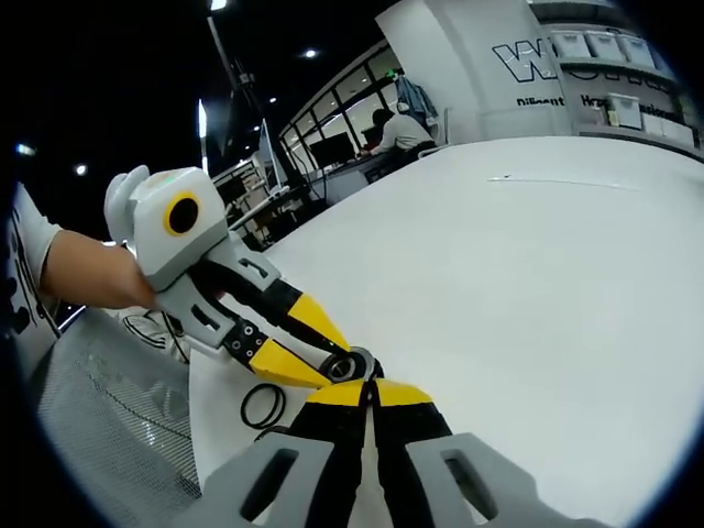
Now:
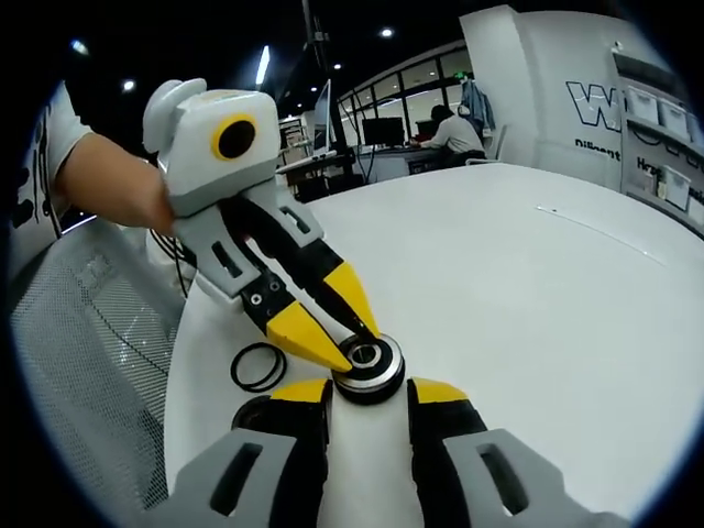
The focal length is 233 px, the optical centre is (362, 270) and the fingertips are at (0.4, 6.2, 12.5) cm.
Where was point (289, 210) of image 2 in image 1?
[247, 260]
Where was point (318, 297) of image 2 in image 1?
[290, 330]
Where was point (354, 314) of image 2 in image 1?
[322, 336]
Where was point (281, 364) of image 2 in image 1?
[280, 398]
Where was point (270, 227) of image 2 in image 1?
[234, 280]
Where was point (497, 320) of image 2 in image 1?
[461, 304]
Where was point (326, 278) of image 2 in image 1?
[289, 312]
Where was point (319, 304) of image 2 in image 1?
[294, 335]
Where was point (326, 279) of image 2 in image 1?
[290, 313]
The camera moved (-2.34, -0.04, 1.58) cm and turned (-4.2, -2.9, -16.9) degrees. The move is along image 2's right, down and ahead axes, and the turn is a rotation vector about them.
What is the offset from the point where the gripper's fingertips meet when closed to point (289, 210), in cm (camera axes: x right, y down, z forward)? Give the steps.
Match in image 1: (247, 260)
Lens distortion: too large to triangulate
Depth ~ 14.4 cm
Right of the camera ~ -4.8 cm
Down from the camera ~ -3.9 cm
Offset = (right, down, depth) - fingertips = (-4.8, -3.9, 14.4) - (0.4, 6.2, 12.5) = (-5.2, -10.1, 1.9) cm
If I closed now, would that point be between the fingertips? no
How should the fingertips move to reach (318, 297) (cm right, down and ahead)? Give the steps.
Match in image 1: (290, 330)
Lens distortion: too large to triangulate
Depth ~ 14.4 cm
Right of the camera = (x - centre x) * depth / focal length = (318 - 362) * 14.4 / 233 = -2.7 cm
Down from the camera = (y - centre y) * depth / focal length = (297 - 270) * 14.4 / 233 = 1.7 cm
Offset = (right, down, depth) - fingertips = (-2.7, 1.7, 14.4) - (0.4, 6.2, 12.5) = (-3.1, -4.5, 1.9) cm
If I closed now, would that point be between the fingertips? no
